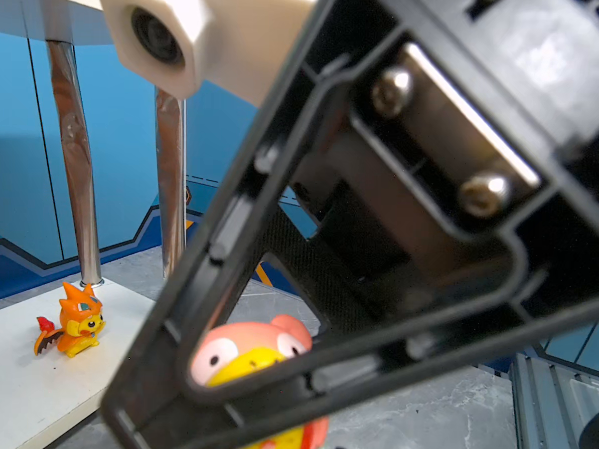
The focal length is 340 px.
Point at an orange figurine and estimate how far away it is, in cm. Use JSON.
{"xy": [80, 317], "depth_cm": 31.2}
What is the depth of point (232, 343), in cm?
7.5
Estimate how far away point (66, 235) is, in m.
0.648
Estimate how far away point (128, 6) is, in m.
0.103
